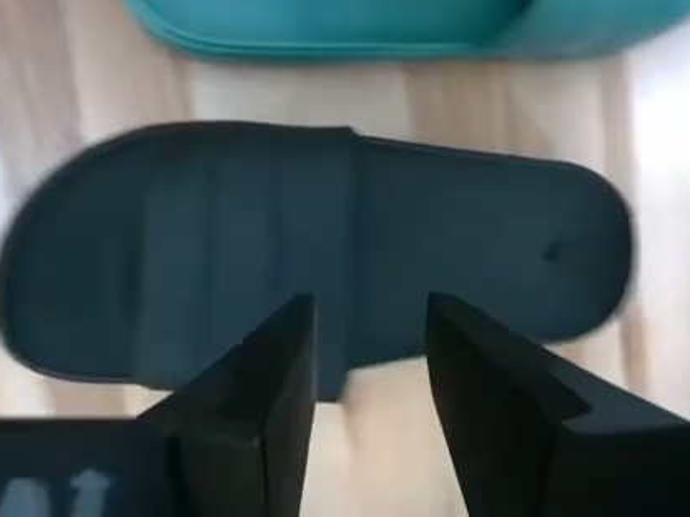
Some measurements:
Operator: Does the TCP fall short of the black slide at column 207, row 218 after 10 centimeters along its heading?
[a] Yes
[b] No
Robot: b
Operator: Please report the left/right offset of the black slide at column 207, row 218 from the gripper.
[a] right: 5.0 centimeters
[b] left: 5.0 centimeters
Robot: b
